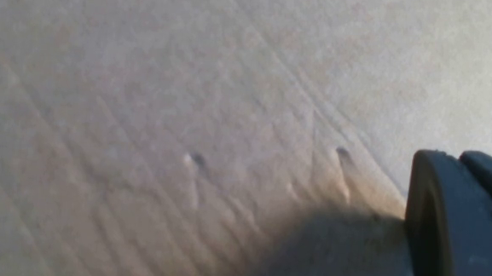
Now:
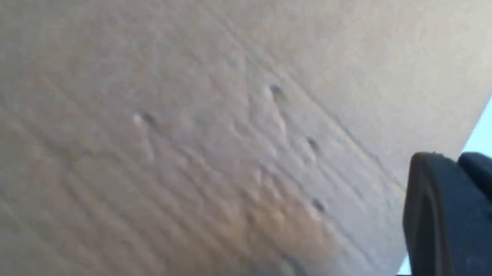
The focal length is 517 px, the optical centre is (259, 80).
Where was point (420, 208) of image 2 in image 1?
on the gripper
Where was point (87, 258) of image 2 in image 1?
out of view
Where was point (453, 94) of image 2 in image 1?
out of view
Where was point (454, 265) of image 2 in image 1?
on the gripper
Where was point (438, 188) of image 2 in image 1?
on the gripper
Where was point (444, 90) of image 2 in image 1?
out of view
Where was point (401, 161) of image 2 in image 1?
out of view
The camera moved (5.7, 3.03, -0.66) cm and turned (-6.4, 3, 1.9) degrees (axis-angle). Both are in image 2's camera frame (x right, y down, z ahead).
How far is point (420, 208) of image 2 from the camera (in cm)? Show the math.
In image 1: it moves with the camera, so can't triangulate
Depth ≈ 10.6 cm
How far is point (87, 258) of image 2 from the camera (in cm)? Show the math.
In image 1: out of view, so can't triangulate
Depth ≈ 13.6 cm
